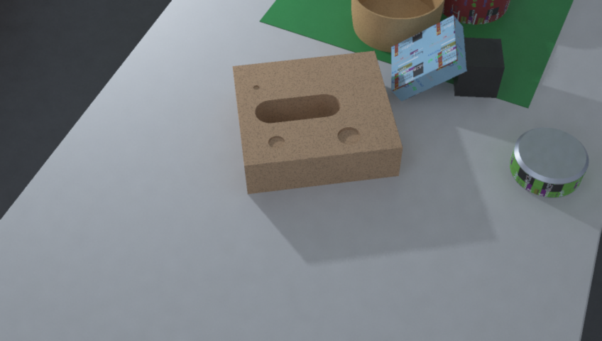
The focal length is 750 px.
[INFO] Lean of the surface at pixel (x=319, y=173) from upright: 0 deg
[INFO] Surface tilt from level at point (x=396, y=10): 0 deg
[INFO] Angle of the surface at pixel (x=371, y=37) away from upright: 6 deg
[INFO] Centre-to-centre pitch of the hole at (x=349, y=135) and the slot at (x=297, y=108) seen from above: 7.4 centimeters
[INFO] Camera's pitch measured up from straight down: 38 deg
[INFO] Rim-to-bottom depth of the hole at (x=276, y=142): 0.3 centimeters
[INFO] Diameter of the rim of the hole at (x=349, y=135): 2.7 centimeters
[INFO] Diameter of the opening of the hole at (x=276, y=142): 1.9 centimeters
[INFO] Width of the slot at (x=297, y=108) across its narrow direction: 3.7 centimeters
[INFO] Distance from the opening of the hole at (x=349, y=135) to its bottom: 0.5 centimeters
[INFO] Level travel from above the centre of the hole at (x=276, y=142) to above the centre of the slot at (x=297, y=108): 5.8 centimeters
